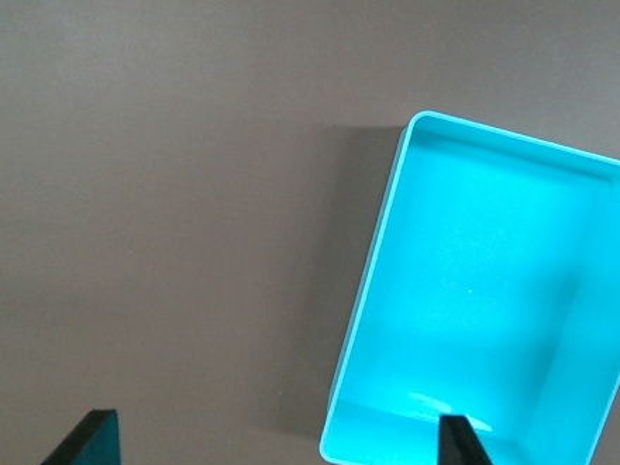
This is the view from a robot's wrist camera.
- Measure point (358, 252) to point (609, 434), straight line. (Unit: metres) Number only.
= 0.344
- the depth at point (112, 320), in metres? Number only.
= 0.579
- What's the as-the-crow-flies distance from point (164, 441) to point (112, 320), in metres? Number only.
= 0.148
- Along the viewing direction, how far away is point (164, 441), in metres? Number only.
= 0.602
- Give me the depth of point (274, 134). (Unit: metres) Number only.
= 0.541
